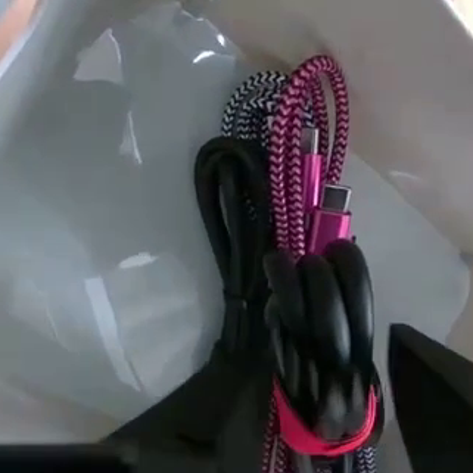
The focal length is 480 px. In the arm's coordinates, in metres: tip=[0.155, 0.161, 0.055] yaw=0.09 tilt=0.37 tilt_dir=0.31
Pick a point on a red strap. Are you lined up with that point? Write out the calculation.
Red strap: pixel (304, 442)
Going straight down, the gripper lands at: (334, 342)
Gap right in the image ≈ -0.009 m
Gap up in the image ≈ -0.022 m
Image right, in the arm's axes = (cos(yaw), sin(yaw)) = (cos(0.09), sin(0.09)) = (0.996, 0.090)
Image up, in the arm's axes = (-sin(yaw), cos(yaw)) = (-0.090, 0.996)
Move = gap right * image right + gap up * image up = -0.009 * (0.996, 0.090) + (-0.022) * (-0.090, 0.996) = (-0.007, -0.023) m
Goal = tip + move = (0.155, 0.161) + (-0.007, -0.023) = (0.148, 0.138) m
Length of the move = sqrt((-0.007)^2 + (-0.023)^2) = 0.024 m
Lined up (within 0.02 m)? 0.024 >= 0.02, so no
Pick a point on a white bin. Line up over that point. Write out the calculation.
White bin: pixel (16, 320)
Going straight down, the gripper lands at: (334, 342)
Gap right in the image ≈ -0.076 m
Gap up in the image ≈ -0.011 m (measured in the arm's xy plane; from this camera angle, the point appears above the landing spot)
Image right, in the arm's axes = (cos(yaw), sin(yaw)) = (cos(0.09), sin(0.09)) = (0.996, 0.090)
Image up, in the arm's axes = (-sin(yaw), cos(yaw)) = (-0.090, 0.996)
Move = gap right * image right + gap up * image up = -0.076 * (0.996, 0.090) + (-0.011) * (-0.090, 0.996) = (-0.075, -0.018) m
Goal = tip + move = (0.155, 0.161) + (-0.075, -0.018) = (0.080, 0.143) m
Length of the move = sqrt((-0.075)^2 + (-0.018)^2) = 0.077 m
Lined up to begin with (within 0.02 m)? 0.077 >= 0.02, so no
